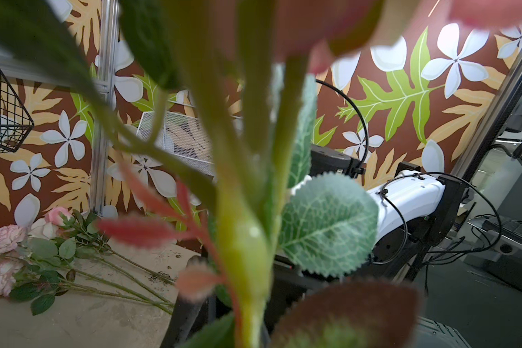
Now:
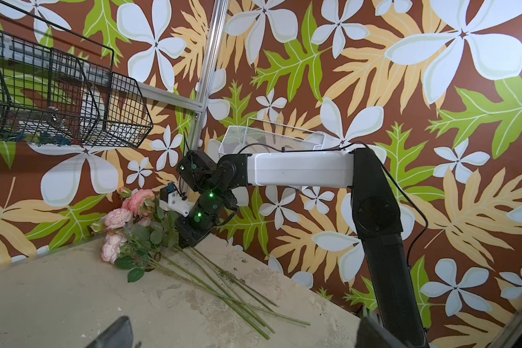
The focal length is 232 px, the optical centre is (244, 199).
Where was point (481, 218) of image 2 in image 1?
hidden
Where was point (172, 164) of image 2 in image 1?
[78, 157]
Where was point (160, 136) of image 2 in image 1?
[54, 125]
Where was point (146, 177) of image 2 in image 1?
[42, 178]
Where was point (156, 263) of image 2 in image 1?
[69, 283]
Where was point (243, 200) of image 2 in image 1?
[171, 191]
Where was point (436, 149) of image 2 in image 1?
[344, 134]
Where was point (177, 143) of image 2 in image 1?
[80, 131]
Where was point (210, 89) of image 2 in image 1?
[115, 64]
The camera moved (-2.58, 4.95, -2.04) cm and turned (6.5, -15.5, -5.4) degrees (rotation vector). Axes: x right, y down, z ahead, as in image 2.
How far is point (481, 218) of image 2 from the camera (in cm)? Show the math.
In image 1: hidden, so can't triangulate
Estimated depth ≈ 55.1 cm
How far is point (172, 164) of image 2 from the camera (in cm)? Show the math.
In image 1: (78, 157)
Lens distortion: small
Without the rotation = (78, 157) rotated by (-6.5, 15.5, 5.4) degrees = (163, 177)
Shift in y = 177 − 164 = 13 px
Pixels from centre = 177 − 199 = -22 px
Depth = (focal length × move down − pixels from centre × move ahead) ÷ shift = (232 × 4.95 − (-22) × (-2.04)) ÷ 13 = (1148.4 − 44.88) ÷ 13 = 1103.52 ÷ 13 = 84.9 cm
